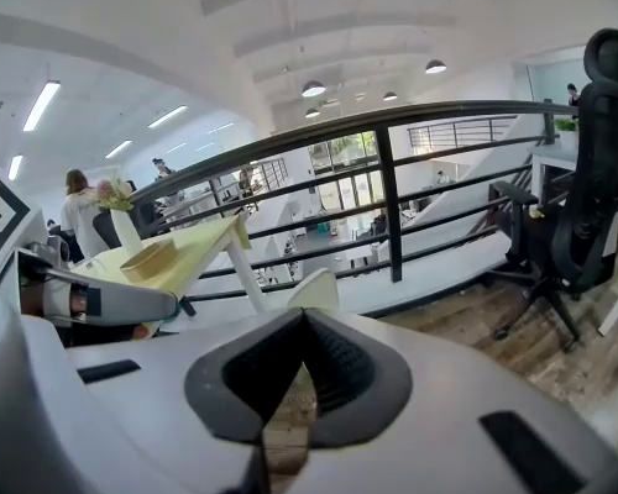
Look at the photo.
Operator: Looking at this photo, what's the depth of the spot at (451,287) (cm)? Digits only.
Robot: 92.5
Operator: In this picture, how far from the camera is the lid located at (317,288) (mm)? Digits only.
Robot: 497
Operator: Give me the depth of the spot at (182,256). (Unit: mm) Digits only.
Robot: 464
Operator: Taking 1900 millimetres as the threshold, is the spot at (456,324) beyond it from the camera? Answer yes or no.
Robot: No
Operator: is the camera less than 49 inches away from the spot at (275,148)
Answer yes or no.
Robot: Yes
